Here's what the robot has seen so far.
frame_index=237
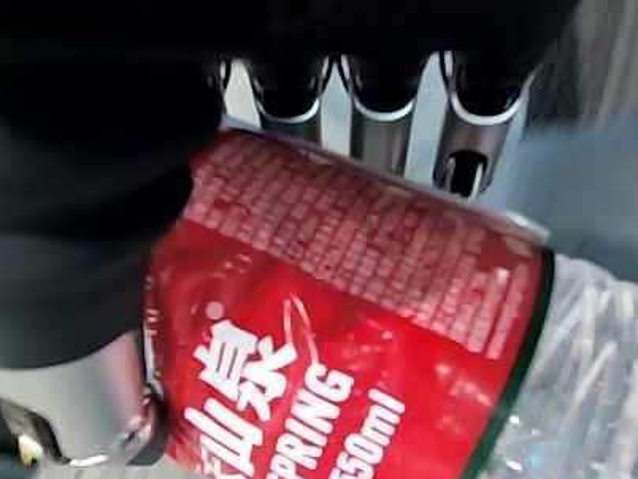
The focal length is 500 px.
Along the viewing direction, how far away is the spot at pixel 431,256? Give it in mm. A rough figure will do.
91 mm
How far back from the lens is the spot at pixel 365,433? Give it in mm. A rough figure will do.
79 mm
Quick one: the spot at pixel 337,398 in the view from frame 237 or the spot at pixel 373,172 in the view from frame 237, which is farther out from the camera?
the spot at pixel 373,172 in the view from frame 237
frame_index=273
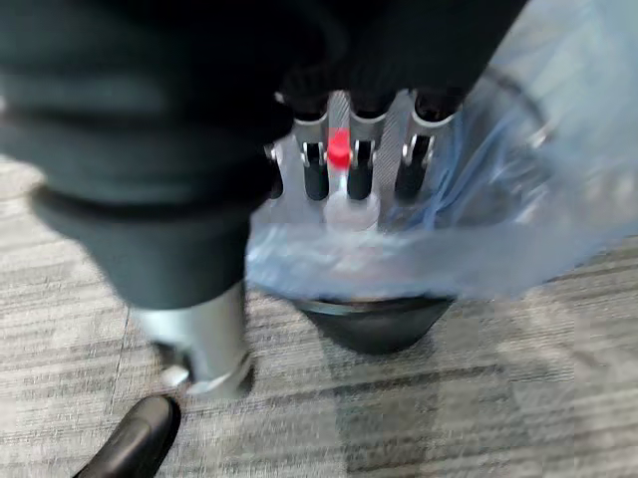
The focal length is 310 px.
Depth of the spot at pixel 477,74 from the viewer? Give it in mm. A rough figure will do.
74 mm
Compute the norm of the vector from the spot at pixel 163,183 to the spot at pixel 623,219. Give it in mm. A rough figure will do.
210 mm
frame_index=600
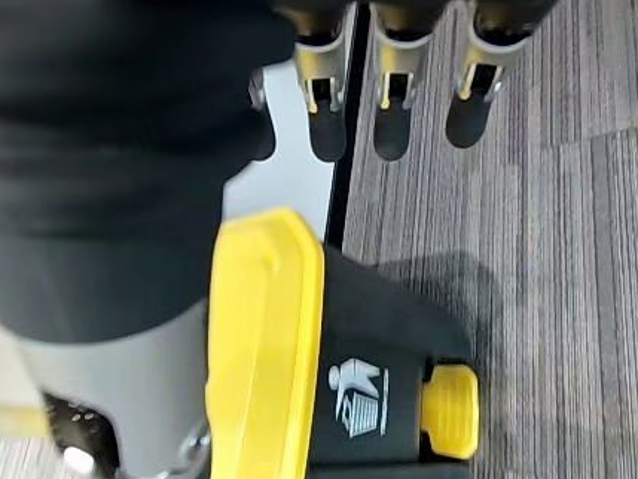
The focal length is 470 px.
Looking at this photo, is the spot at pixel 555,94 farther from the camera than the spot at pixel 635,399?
yep
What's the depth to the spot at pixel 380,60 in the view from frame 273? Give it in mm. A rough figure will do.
67 mm
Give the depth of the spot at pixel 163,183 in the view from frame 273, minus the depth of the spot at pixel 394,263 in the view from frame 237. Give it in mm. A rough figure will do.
-21 mm
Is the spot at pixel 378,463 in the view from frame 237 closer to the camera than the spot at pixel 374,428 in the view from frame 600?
yep
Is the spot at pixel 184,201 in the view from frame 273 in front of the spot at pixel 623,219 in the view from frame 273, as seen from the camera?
yep
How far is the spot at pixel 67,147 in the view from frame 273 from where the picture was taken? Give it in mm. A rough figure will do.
61 mm
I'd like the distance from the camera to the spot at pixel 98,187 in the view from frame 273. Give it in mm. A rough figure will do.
68 mm
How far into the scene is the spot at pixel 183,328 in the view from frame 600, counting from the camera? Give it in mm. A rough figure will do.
60 mm
